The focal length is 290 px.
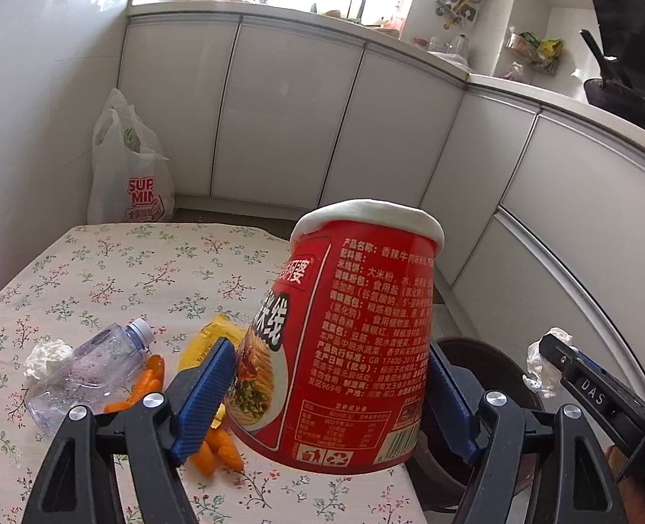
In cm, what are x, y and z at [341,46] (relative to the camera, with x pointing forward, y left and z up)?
(73.5, -5.9, 68.5)

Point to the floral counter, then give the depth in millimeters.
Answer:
(96, 281), 343 millimeters

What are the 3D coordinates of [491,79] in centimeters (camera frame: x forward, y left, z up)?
(68.4, -54.5, 59.8)

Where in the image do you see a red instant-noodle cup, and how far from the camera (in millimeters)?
[350, 337], 81 millimeters

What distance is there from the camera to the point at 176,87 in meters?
0.726

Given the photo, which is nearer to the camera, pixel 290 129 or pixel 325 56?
pixel 325 56

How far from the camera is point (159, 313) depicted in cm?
34.0

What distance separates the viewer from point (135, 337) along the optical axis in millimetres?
263

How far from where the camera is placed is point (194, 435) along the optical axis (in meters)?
0.066

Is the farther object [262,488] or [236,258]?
[236,258]

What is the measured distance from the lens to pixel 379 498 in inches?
8.60

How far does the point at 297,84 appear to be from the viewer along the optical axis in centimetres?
80.0

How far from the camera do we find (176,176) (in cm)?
91.7

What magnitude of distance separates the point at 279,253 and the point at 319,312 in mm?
444

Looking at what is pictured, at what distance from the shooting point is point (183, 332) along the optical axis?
1.086 ft

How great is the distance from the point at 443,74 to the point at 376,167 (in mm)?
445

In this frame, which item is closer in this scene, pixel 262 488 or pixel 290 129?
pixel 262 488

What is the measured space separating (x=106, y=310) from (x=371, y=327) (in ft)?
1.275

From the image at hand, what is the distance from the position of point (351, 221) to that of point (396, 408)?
6.1 cm
